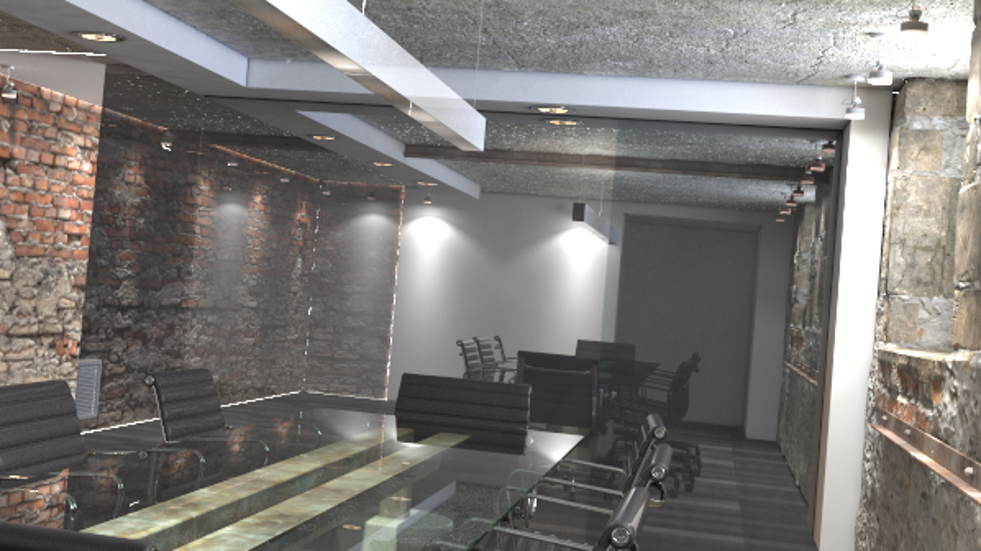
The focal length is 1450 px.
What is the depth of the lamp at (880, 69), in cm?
499.6
